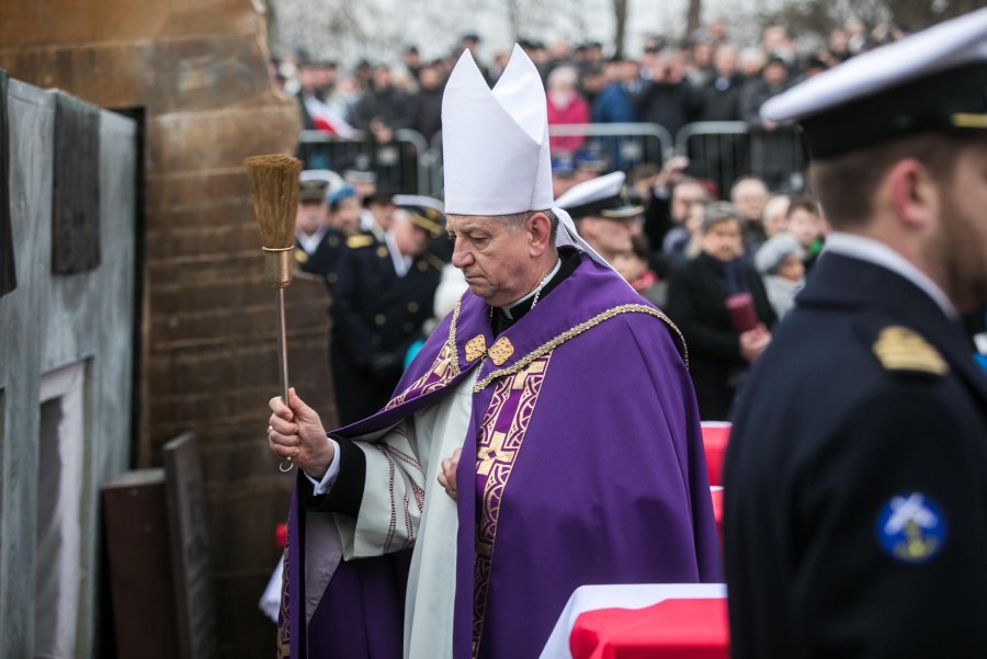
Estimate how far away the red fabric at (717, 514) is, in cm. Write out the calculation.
Endpoints: (718, 486), (718, 541)
Actual span ≈ 17.4 cm
Apparent span = 541 - 486 = 55 px
Focal length ≈ 1340 px
Depth = focal length · actual span / apparent span = 1340 · 17.4 / 55 = 423.9 cm
